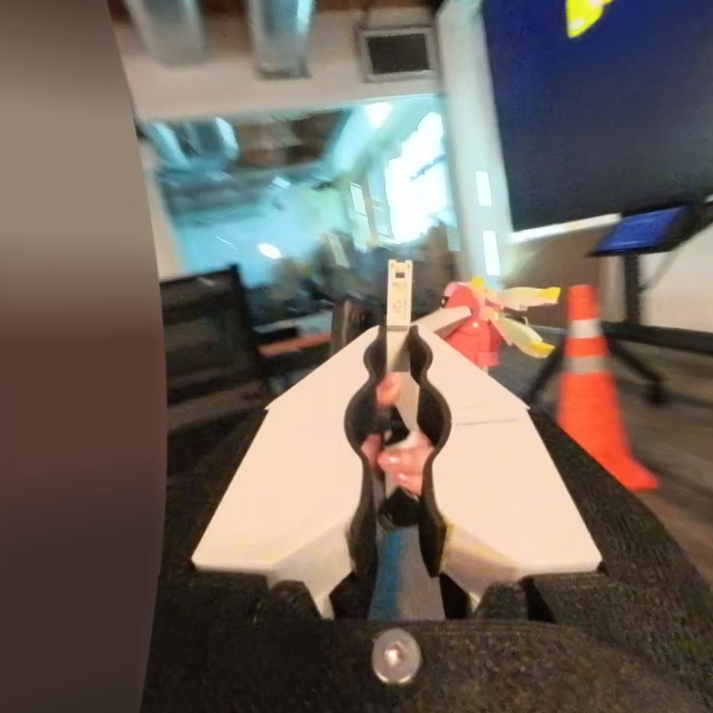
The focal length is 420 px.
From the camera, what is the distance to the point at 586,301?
127.4 cm

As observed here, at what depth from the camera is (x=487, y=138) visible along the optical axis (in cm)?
350.8

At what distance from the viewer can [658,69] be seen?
1006mm

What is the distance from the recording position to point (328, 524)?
0.230 ft

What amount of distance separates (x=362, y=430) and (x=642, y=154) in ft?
4.606

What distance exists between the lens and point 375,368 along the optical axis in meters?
0.120

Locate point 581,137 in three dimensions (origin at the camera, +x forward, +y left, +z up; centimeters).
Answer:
(128.4, -72.6, 70.0)

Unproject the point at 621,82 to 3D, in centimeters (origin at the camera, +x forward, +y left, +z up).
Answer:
(111.2, -74.4, 76.6)

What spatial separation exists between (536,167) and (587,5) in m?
0.466

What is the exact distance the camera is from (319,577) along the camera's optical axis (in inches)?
2.74

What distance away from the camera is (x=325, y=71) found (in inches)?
146.68

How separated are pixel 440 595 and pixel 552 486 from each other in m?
0.366

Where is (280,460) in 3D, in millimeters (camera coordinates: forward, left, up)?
(84, 15, -21)

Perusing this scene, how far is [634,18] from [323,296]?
3834 mm

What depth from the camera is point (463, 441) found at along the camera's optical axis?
0.085 meters

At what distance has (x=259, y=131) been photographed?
4.360 metres

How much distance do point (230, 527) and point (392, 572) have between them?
0.394m
